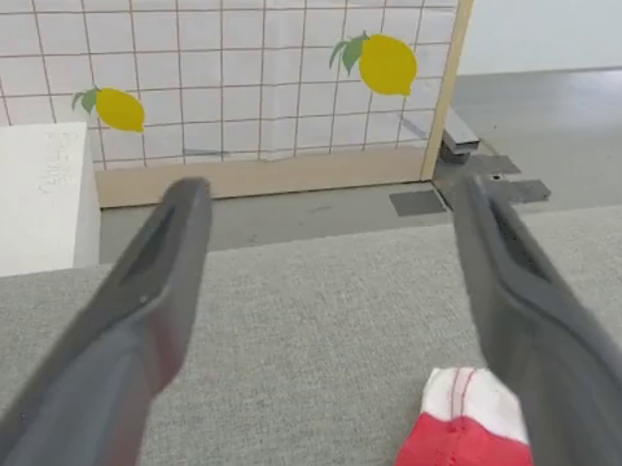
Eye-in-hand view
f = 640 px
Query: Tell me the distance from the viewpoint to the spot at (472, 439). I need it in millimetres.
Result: 221 millimetres
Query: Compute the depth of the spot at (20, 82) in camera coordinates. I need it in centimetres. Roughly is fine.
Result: 68 centimetres
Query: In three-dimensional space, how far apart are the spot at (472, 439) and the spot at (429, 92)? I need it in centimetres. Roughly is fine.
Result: 66 centimetres
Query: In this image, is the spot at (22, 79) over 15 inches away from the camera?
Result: yes
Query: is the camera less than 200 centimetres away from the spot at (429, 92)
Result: yes
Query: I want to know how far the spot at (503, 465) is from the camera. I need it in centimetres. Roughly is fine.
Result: 21 centimetres
